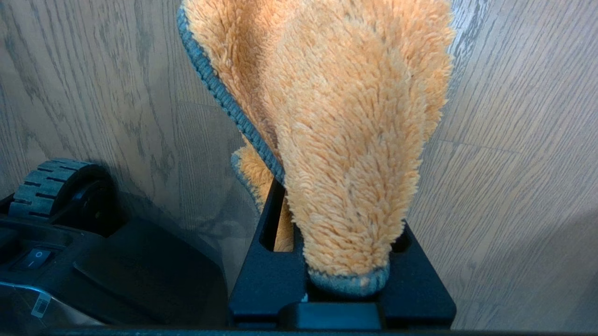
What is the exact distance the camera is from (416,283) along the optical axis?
7.1 cm

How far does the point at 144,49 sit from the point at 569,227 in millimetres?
660

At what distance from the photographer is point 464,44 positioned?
1.141 ft

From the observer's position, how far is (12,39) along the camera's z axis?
1.287 feet

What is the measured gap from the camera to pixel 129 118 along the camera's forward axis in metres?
0.434

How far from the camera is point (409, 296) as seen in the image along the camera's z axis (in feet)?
0.224

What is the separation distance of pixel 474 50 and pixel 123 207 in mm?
569

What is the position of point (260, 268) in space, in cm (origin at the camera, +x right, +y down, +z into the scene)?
(-1.0, 2.4, 7.3)

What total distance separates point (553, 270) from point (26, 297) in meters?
0.705

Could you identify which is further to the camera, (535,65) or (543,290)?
(543,290)

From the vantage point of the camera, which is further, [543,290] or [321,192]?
[543,290]

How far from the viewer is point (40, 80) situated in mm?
415

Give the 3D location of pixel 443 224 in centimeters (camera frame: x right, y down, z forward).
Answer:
(21.9, 8.5, 45.4)

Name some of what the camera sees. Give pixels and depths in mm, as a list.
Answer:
- fluffy orange cloth [345, 121]: 63 mm
- ribbed wheel [46, 182]: 378 mm
- floor [514, 140]: 392 mm
- base housing [93, 261]: 334 mm

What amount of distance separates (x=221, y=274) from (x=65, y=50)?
405 millimetres

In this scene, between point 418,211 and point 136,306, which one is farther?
point 418,211

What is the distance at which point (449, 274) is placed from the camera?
0.498m

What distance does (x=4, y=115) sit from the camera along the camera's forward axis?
0.443 m
